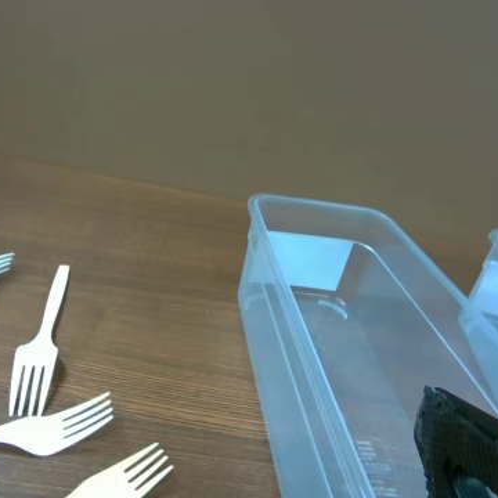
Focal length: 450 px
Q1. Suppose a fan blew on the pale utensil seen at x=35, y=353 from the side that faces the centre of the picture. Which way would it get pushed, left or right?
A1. left

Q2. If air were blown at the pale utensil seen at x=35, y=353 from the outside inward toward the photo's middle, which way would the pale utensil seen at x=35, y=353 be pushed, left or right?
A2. right

